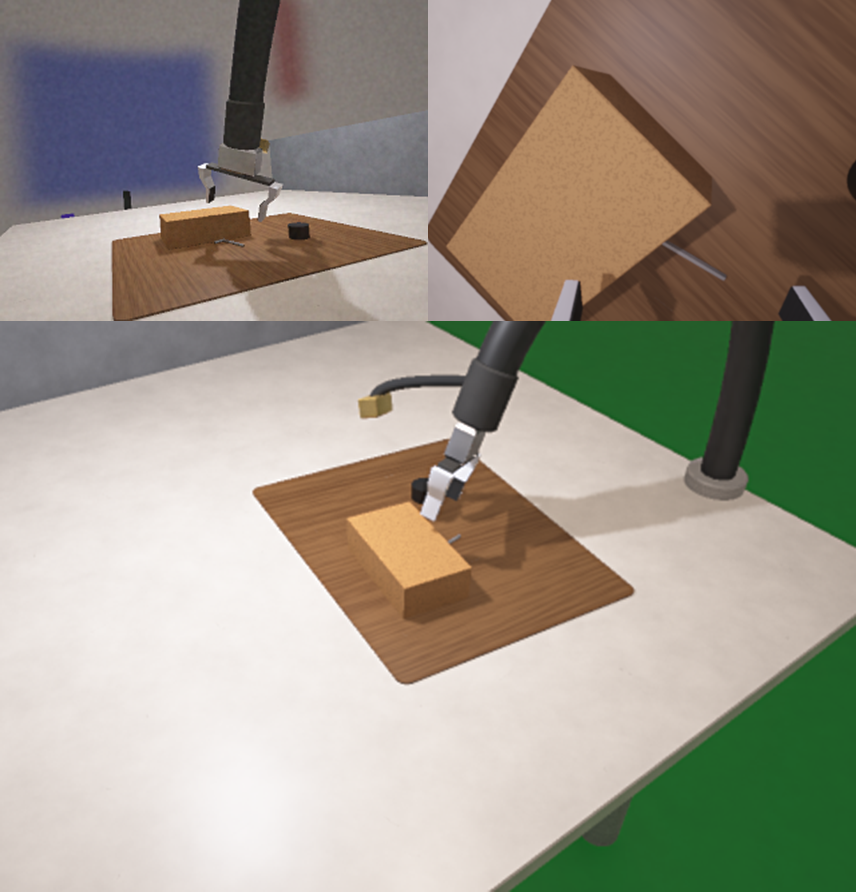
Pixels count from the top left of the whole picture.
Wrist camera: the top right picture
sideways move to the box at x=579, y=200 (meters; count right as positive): -0.052
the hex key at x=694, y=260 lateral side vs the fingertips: right
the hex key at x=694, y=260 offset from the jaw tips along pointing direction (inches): 1.8
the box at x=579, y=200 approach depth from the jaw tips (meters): 0.032
